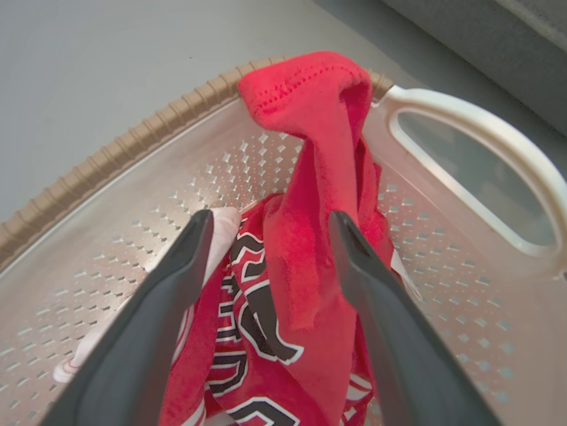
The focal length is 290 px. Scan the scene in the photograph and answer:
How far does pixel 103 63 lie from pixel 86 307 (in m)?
0.262

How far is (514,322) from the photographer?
0.543ft

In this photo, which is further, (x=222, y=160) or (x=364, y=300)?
(x=222, y=160)

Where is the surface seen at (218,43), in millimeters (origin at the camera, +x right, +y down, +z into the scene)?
(-72, -189, 313)

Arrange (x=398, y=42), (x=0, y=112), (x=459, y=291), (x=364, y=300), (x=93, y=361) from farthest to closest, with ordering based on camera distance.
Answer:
(x=398, y=42) → (x=0, y=112) → (x=459, y=291) → (x=364, y=300) → (x=93, y=361)

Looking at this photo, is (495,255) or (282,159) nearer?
(495,255)

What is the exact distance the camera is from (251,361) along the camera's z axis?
0.175m

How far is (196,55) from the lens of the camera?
1.002 feet

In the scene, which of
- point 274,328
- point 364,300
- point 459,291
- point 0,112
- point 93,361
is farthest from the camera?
point 0,112

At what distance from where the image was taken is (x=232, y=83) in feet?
0.416

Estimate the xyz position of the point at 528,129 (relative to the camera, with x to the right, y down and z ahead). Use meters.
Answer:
(0.285, -0.097, 0.343)

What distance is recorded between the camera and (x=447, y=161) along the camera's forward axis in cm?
32.1

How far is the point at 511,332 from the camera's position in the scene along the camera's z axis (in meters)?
0.168

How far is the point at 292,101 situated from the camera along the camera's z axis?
0.116 m

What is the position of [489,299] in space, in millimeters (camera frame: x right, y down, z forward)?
(121, 51, 176)

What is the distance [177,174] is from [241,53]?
0.228 meters

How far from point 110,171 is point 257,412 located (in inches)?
5.97

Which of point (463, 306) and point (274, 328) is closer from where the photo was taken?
point (274, 328)

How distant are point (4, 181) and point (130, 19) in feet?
0.713

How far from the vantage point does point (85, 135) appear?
269mm

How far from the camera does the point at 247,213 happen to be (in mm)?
220

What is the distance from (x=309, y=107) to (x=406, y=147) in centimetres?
6.6

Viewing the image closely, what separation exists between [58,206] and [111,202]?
2.2 cm
